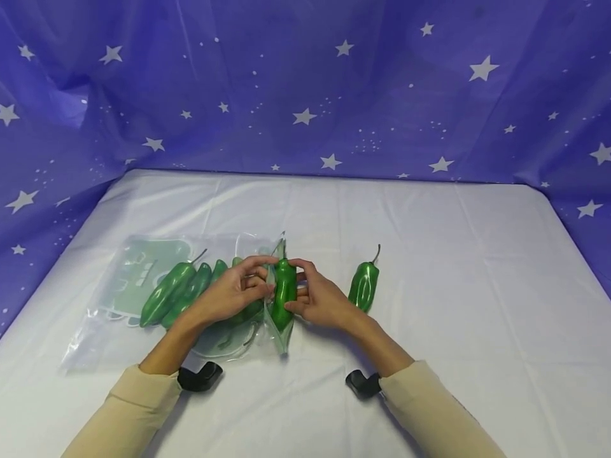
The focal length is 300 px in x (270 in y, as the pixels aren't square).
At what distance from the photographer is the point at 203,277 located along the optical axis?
516 mm

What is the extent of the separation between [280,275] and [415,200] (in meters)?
0.378

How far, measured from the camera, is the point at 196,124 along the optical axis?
59.8 centimetres

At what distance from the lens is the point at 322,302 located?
1.361 ft

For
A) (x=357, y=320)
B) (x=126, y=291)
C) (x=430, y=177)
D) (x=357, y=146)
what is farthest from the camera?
(x=430, y=177)

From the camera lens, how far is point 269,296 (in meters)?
0.446

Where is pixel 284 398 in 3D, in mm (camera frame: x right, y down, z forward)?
(-29, 263, 419)

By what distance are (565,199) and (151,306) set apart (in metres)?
0.838

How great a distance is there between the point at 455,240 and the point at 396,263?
0.142 m

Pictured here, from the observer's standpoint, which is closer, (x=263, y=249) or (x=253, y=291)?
(x=253, y=291)

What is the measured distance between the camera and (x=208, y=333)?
45.6 cm

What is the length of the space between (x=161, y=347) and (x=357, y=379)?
0.259 meters

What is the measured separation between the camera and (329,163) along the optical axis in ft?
2.156

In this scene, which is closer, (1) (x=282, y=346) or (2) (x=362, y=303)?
(1) (x=282, y=346)

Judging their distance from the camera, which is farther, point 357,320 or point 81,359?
point 81,359

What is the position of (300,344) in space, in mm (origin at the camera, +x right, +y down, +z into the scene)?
(-7, 200, 464)

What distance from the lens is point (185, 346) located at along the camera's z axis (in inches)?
14.98

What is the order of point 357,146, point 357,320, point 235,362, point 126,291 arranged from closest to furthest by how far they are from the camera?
point 357,320 < point 235,362 < point 126,291 < point 357,146

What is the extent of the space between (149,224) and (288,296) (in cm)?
34.9

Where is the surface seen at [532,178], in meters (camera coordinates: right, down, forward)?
(0.538, -0.133, 0.678)

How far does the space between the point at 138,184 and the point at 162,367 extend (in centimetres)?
48.5

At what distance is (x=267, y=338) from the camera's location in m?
0.463

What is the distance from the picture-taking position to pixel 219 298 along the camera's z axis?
0.400 metres
